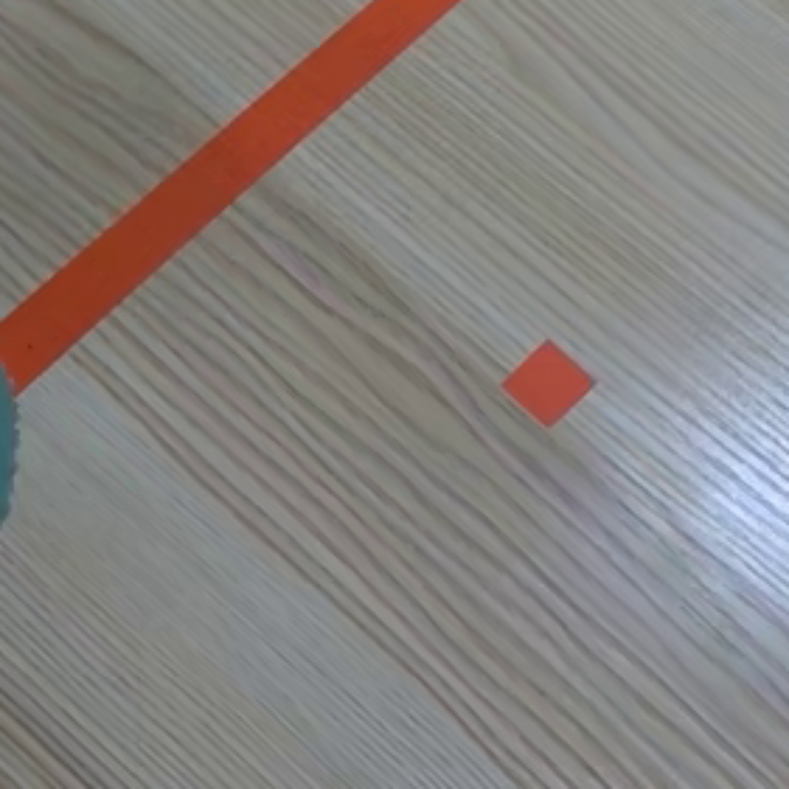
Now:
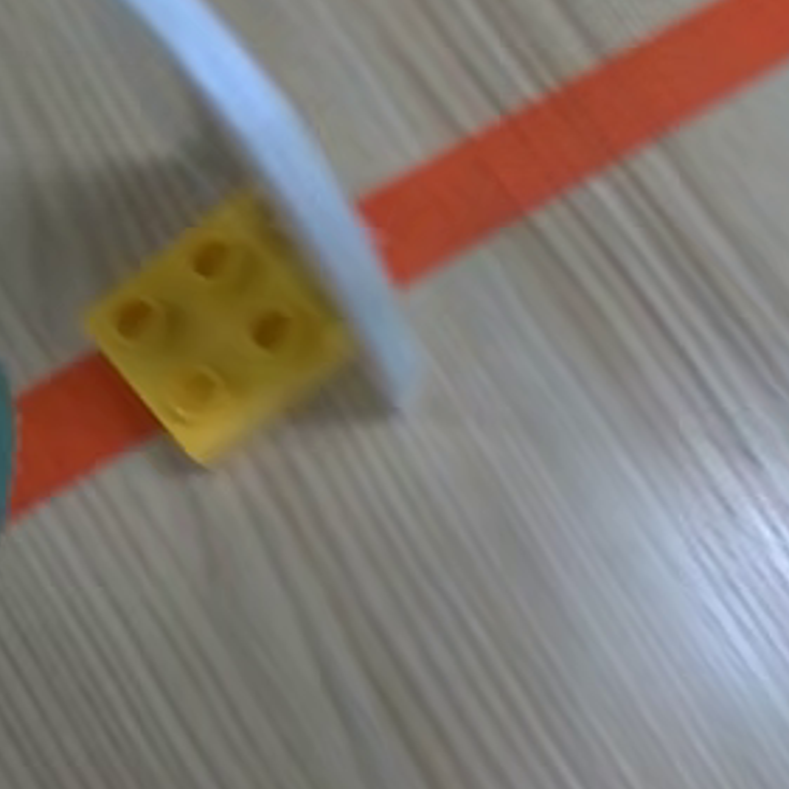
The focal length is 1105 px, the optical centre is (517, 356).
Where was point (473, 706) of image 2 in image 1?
[679, 97]
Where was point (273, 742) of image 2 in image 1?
[581, 134]
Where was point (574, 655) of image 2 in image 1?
[723, 63]
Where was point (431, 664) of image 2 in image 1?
[650, 82]
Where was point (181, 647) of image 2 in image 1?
[515, 101]
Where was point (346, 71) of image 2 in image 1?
out of view
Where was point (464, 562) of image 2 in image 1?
[649, 32]
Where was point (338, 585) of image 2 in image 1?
[587, 56]
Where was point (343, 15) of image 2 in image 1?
out of view
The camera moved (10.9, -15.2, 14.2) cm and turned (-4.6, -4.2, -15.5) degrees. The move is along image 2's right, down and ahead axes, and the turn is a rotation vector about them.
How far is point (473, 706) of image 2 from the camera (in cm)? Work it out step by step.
In image 1: (679, 97)
Lens distortion: small
With the camera's turn undone = (679, 97) rotated by (4.6, 4.2, 15.5) degrees = (844, 64)
Disparity in y = 64 - 706 = -642 px
Pixels from centre = 64 - 356 = -292 px
Depth = (focal length * move down - pixels from centre * move ahead) / disparity = (1105 * (-15.2) - (-292) * 14.2) / (-642) = (-16796 - (-4146.4)) / (-642) = -12649.6 / (-642) = 19.7 cm
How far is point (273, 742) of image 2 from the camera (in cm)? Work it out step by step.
In image 1: (581, 134)
Lens distortion: small
With the camera's turn undone = (581, 134) rotated by (4.6, 4.2, 15.5) degrees = (735, 76)
Disparity in y = 76 - 742 = -666 px
Pixels from centre = 76 - 356 = -280 px
Depth = (focal length * move down - pixels from centre * move ahead) / disparity = (1105 * (-15.2) - (-280) * 14.2) / (-666) = (-16796 - (-3976)) / (-666) = -12820 / (-666) = 19.2 cm
